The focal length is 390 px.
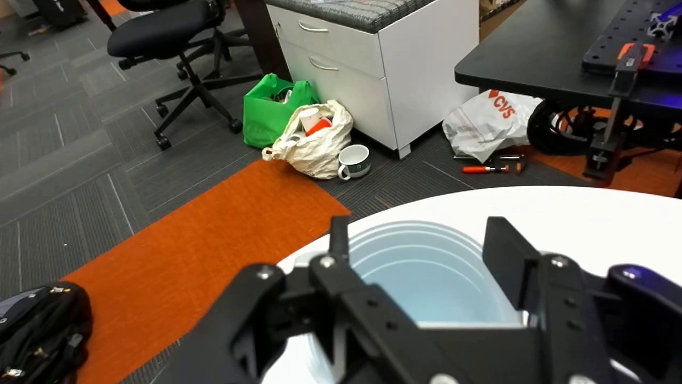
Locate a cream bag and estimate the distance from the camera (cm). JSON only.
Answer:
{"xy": [317, 151], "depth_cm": 140.8}

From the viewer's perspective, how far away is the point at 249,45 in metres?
2.340

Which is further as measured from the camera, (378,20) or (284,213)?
(284,213)

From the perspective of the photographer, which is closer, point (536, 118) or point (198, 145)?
point (536, 118)

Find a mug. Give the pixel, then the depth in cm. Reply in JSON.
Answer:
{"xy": [358, 169], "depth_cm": 141.2}

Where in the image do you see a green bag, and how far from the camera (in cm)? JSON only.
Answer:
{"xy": [260, 122], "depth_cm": 161.0}

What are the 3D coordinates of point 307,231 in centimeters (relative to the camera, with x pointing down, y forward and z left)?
(12.9, 130.4, 12.3)

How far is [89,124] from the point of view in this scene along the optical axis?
2.243 metres

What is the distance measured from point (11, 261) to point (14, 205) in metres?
0.419

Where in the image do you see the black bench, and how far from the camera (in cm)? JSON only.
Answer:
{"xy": [527, 64], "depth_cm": 47.2}

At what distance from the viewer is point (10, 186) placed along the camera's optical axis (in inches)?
75.45

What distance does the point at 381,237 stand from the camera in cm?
18.3

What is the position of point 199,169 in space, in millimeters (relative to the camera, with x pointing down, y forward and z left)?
(-99, 1680, 623)

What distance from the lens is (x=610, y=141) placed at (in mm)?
404

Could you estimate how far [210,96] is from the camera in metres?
1.886

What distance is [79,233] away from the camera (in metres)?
1.539

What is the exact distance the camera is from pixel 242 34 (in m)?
2.405

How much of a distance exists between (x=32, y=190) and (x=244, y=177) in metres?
1.107

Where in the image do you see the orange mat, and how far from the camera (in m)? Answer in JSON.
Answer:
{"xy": [213, 240], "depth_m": 1.358}

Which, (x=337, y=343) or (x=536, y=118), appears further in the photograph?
(x=536, y=118)

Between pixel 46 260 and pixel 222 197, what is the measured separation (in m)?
0.688

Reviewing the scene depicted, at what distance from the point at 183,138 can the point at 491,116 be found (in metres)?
1.402
